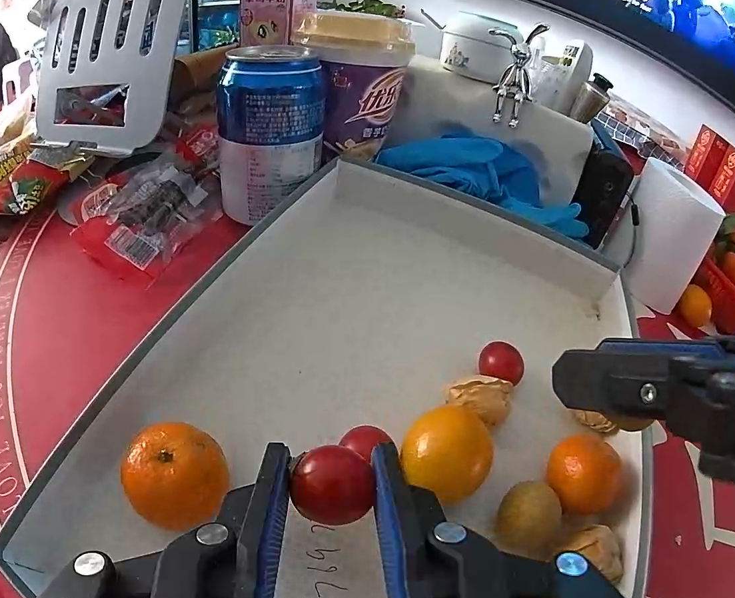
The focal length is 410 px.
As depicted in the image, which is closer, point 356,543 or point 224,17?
point 356,543

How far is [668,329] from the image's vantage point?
261 mm

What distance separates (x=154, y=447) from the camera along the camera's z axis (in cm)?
11.0

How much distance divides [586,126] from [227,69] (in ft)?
0.796

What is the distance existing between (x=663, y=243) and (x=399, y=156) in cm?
20.7

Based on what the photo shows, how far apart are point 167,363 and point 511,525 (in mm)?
149

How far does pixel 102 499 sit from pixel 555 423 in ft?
0.670

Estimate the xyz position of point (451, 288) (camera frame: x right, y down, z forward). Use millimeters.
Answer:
(49, -7, 237)

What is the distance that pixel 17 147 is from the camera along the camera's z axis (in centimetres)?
24.4

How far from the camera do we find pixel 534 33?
22.1cm

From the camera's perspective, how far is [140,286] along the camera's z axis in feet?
0.677

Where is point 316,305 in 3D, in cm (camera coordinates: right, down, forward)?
(-2.6, 0.3, 21.0)

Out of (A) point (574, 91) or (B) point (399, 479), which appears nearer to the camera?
(B) point (399, 479)

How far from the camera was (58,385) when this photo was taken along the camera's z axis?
153 millimetres

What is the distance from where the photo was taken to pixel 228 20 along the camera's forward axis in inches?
63.27

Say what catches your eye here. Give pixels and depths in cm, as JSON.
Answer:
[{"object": "blue can", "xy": [270, 131], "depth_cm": 20.9}, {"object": "white tray", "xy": [405, 245], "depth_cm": 25.8}, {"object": "brown-green fruit", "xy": [528, 511], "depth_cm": 12.4}, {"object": "purple cup", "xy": [365, 92], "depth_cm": 23.7}, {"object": "red cherry tomato", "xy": [331, 485], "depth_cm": 10.0}, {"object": "paper roll", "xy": [672, 245], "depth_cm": 24.3}]

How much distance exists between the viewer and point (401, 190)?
0.873 ft

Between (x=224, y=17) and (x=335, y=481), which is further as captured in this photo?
(x=224, y=17)
